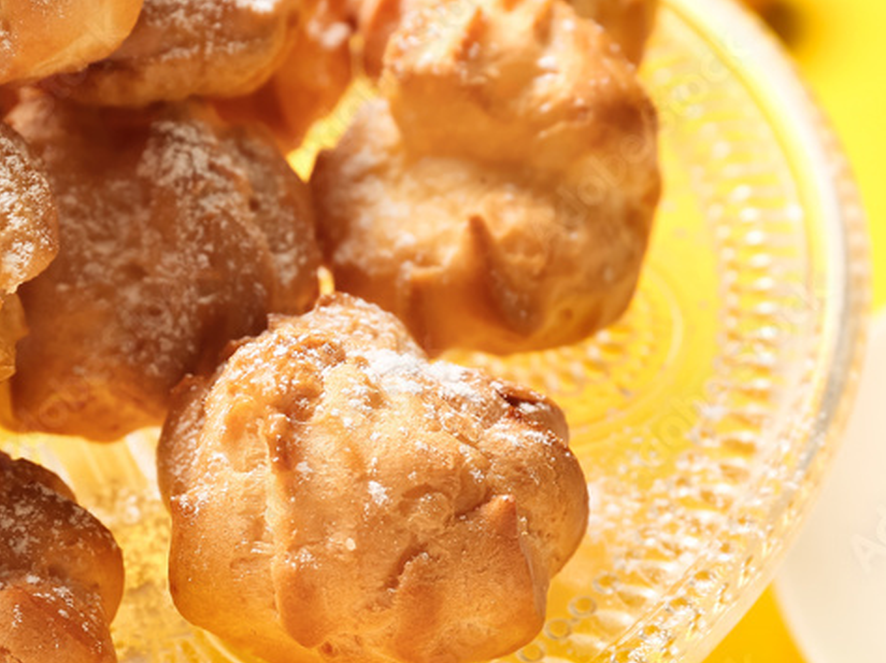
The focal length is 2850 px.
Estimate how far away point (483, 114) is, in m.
0.411
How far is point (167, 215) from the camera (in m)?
0.395
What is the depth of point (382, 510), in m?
0.369
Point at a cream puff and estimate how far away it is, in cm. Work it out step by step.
Pixel: (365, 501)
Edge pixels: (159, 456), (574, 550)
Size in the image = √((574 − 159)² + (550 − 456)²) = 426 px
True size ≈ 5.6 cm
Depth = focal length × true size / size in the image = 2850 × 5.6 / 426 = 37.5 cm
